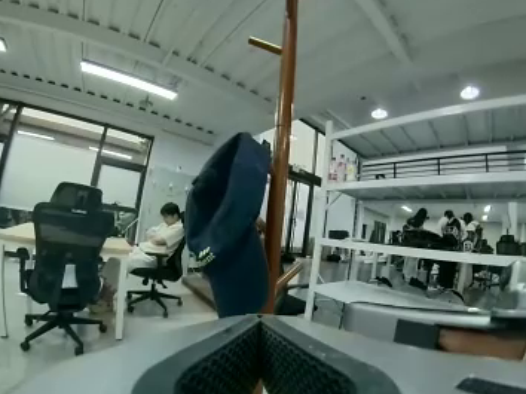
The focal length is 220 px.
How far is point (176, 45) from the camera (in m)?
2.095
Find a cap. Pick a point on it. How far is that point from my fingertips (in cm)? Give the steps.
Where the fingertips would meet: pixel (269, 310), depth ≈ 11.0 cm
Cap: pixel (228, 225), depth ≈ 29.1 cm
Ahead = object depth - fingertip depth = 29.1 - 11.0 = 18.1 cm
Right of the fingertips ≈ -4.2 cm
Down from the fingertips ≈ -3.1 cm
Total distance = √(ahead² + right² + down²) = √(18.1² + (-4.2)² + (-3.1)²) = 18.8 cm
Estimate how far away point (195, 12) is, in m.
1.653
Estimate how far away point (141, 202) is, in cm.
377.4
